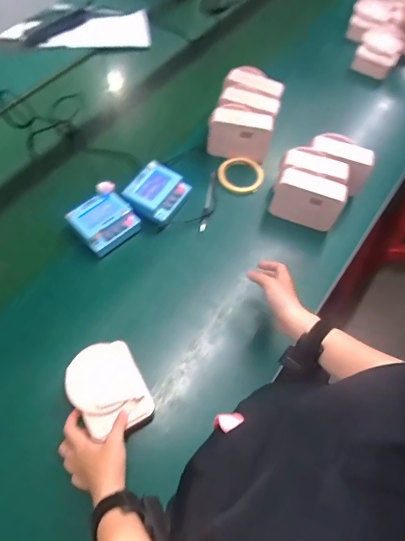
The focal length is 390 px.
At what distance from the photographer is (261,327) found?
2.515ft

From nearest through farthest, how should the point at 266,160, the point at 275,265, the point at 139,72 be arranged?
the point at 275,265 < the point at 266,160 < the point at 139,72

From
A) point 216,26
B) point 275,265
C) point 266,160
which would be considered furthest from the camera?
point 216,26

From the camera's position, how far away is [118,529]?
0.423 m

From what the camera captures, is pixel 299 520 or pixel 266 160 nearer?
pixel 299 520

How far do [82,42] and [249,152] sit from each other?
0.689 metres

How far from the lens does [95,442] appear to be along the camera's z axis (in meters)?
0.547

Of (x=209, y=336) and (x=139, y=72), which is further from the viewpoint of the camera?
(x=139, y=72)

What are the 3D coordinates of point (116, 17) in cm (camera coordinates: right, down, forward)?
(-24.1, -70.4, 106.9)

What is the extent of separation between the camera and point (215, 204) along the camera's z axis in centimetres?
80.6

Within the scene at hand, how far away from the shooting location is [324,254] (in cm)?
80.5

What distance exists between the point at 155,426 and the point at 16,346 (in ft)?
1.326

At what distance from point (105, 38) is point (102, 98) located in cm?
16.4

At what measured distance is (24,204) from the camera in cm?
76.6

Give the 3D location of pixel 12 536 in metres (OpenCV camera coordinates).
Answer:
(-0.367, 0.515, 0.752)

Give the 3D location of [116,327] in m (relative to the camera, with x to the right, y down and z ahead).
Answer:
(-0.185, 0.121, 0.830)

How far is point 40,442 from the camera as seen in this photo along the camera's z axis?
0.826m

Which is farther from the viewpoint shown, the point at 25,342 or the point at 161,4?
the point at 161,4

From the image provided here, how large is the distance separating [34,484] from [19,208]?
56.5 cm

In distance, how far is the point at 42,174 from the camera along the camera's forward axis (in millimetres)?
774

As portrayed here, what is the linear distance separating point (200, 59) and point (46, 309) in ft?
2.764

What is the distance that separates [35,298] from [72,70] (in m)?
0.697

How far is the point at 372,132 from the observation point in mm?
1133
